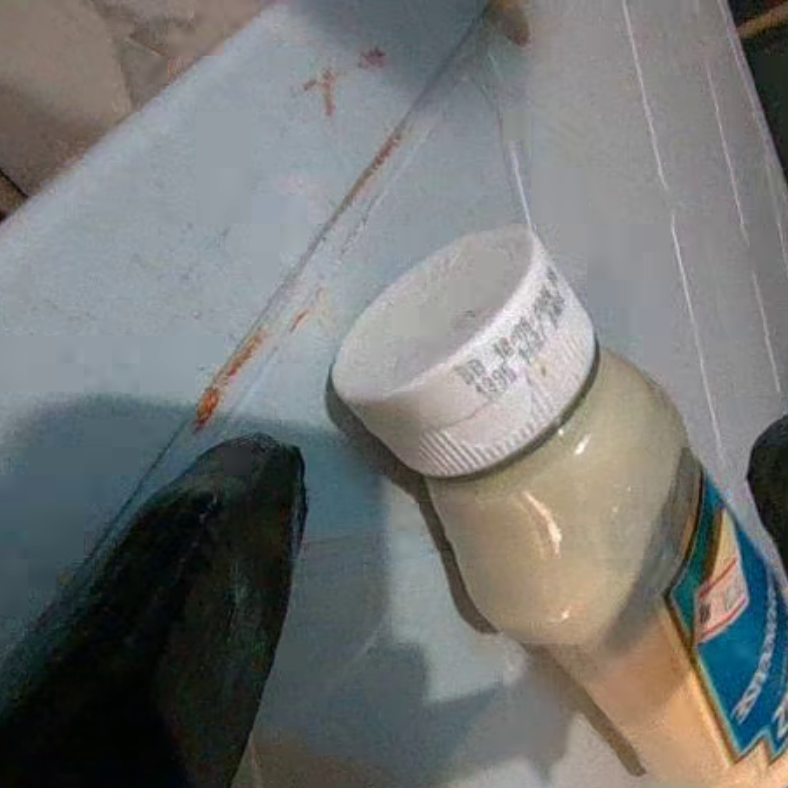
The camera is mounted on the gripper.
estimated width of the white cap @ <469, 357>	3.7 centimetres.
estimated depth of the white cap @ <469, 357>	9.8 centimetres.
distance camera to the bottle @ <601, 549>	11.6 centimetres.
